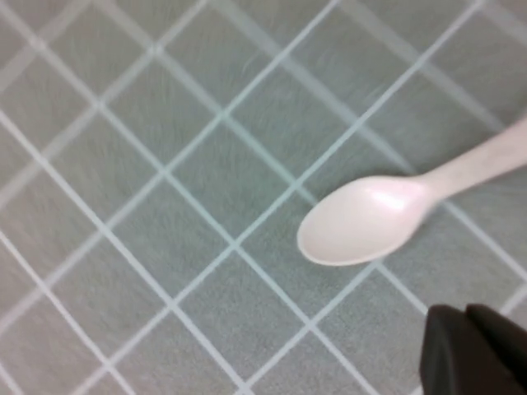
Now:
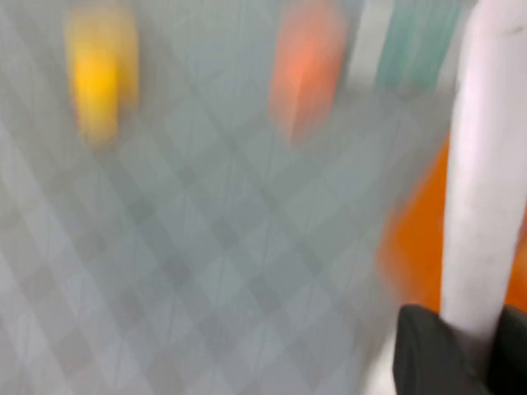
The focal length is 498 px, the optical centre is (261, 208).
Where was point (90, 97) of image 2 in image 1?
out of view
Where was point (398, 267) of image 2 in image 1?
out of view
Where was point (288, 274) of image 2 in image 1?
out of view
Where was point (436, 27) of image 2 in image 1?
out of view
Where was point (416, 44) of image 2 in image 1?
out of view
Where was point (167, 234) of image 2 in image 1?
out of view
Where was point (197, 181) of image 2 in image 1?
out of view
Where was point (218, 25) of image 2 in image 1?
out of view
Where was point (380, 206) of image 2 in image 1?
out of view
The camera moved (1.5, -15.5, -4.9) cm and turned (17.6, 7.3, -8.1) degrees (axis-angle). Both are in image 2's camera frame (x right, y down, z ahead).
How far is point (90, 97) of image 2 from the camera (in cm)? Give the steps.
In image 1: out of view, so can't triangulate
Depth by eye ~ 37.3 cm
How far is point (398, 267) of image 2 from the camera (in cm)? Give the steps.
In image 1: out of view, so can't triangulate
Depth by eye ~ 34.7 cm
